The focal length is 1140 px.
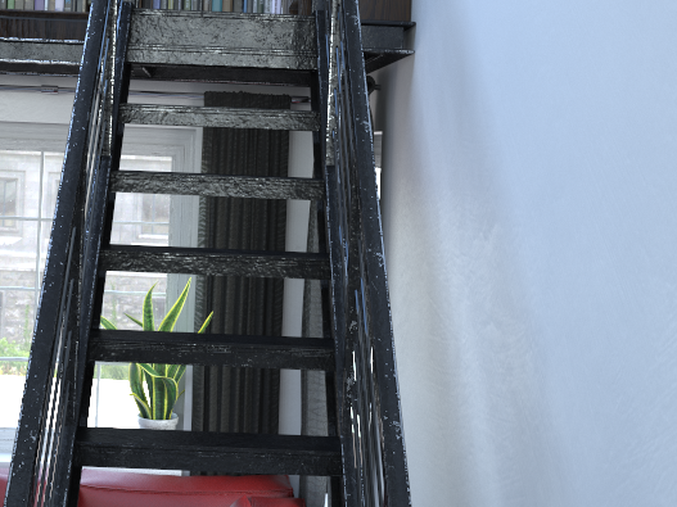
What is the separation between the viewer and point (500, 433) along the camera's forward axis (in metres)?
2.30

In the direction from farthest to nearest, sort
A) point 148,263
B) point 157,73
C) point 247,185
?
point 157,73
point 247,185
point 148,263

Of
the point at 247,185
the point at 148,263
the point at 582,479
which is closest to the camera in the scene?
the point at 582,479

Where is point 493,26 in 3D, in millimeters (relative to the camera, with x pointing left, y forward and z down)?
(-326, 2402, -478)

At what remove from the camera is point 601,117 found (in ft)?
5.72

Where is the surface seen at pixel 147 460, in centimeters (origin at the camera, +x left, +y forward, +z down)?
(38, 231, 41)

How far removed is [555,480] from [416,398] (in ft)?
4.02

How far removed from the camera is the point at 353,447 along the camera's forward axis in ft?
7.33

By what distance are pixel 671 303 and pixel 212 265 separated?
135 centimetres

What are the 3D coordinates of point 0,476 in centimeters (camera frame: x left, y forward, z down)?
(144, 486, 96)

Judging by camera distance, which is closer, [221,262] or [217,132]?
[221,262]

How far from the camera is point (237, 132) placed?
17.2ft

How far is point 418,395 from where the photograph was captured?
3.15 m

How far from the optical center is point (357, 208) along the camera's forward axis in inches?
89.5

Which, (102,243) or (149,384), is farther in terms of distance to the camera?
(149,384)

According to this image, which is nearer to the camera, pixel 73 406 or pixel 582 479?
pixel 582 479

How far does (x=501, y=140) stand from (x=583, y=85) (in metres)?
0.50

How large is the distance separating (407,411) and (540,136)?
1.41 m

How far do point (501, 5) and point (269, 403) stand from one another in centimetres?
332

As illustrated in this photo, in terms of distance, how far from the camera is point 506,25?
230cm

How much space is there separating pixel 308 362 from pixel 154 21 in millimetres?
1231

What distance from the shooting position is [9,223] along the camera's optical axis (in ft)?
17.8

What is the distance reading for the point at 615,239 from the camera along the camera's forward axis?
1683 millimetres
